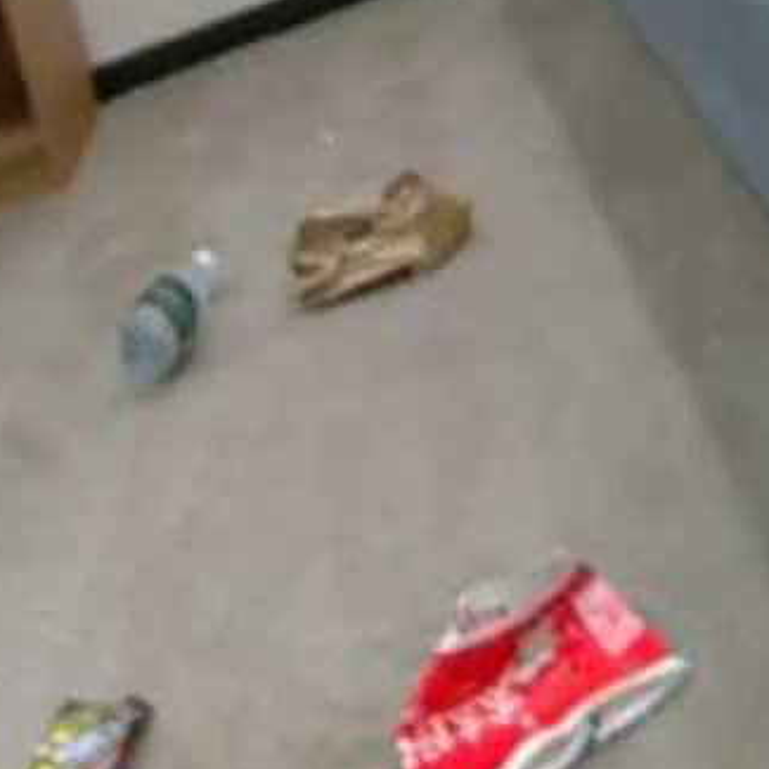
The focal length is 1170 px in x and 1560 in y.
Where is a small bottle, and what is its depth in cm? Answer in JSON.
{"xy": [159, 332], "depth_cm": 110.5}
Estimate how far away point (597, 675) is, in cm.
64.5
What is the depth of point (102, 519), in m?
0.980
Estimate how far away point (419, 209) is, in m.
1.127
